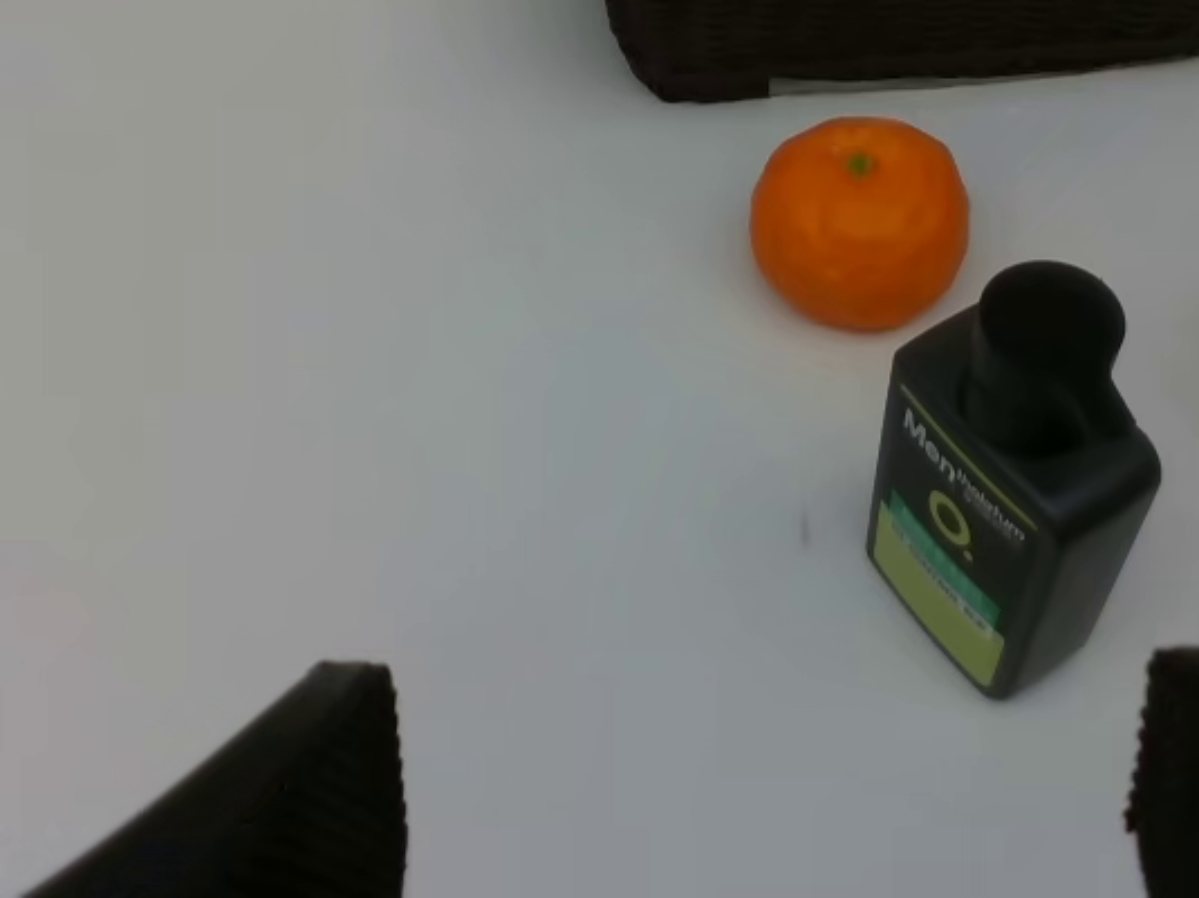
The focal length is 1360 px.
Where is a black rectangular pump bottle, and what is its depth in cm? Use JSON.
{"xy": [1009, 498], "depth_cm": 31.9}
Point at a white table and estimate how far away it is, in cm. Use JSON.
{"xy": [339, 272], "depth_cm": 48.0}
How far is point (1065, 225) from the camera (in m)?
0.499
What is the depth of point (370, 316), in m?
0.469
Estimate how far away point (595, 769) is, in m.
0.374
